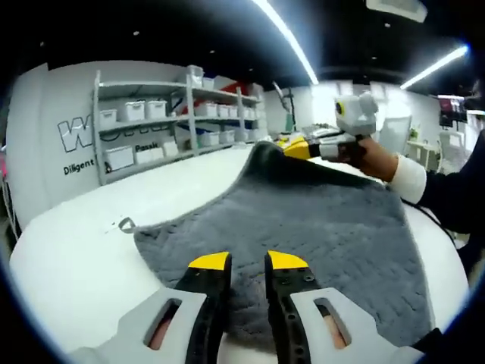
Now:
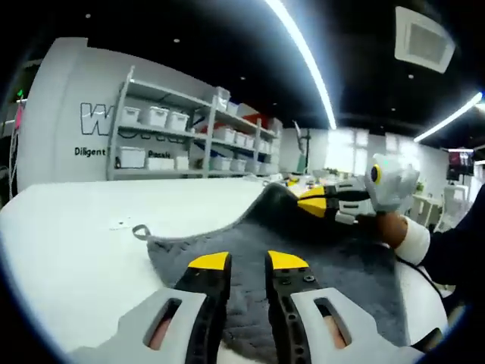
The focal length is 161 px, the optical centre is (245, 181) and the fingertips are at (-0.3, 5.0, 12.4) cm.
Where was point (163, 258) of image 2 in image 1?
[151, 246]
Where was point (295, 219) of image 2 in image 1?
[287, 173]
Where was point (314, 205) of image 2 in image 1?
[298, 146]
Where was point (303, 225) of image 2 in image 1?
[295, 176]
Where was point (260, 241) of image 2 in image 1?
[254, 206]
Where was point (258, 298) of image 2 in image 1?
[252, 272]
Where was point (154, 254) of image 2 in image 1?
[141, 244]
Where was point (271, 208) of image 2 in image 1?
[261, 168]
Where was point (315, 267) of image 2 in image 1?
[316, 227]
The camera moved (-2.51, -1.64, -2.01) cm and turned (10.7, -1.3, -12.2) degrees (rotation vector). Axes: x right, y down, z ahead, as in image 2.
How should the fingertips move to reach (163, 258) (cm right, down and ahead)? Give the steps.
Match in image 1: (151, 246)
Lens distortion: too large to triangulate
Estimated depth ≈ 17.0 cm
Right of the camera ≈ -10.5 cm
Down from the camera ≈ 9.8 cm
Offset = (right, down, depth) - fingertips = (-10.5, 9.8, 17.0) - (-0.3, 5.0, 12.4) = (-10.2, 4.8, 4.6) cm
Between the fingers? no
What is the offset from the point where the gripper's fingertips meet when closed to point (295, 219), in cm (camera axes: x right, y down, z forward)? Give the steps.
Match in image 1: (287, 173)
Lens distortion: small
Corrected for the turn = (287, 173) rotated by (-10.7, 1.3, 12.2) degrees = (289, 213)
Disparity in x = 289 - 295 = -6 px, too small to triangulate
Estimated depth ≈ 27.0 cm
Right of the camera ≈ 9.0 cm
Down from the camera ≈ 6.7 cm
Offset = (right, down, depth) - fingertips = (9.0, 6.7, 27.0) - (-0.3, 5.0, 12.4) = (9.3, 1.7, 14.6) cm
Between the fingers? no
